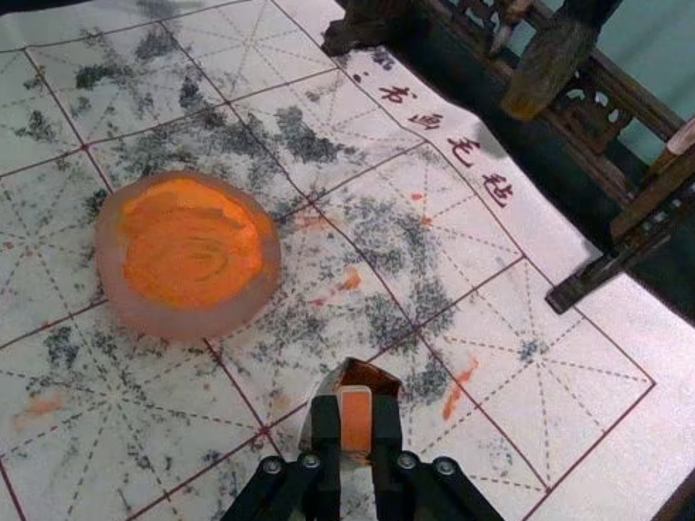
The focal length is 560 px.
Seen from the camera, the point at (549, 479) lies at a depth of 0.278 metres.
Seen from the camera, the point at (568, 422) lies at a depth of 0.297 metres.
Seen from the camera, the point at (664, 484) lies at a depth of 0.289 metres.
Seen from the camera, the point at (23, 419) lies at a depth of 0.238 metres.
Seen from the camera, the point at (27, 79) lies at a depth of 0.342 metres.
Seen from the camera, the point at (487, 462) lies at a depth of 0.276 metres.
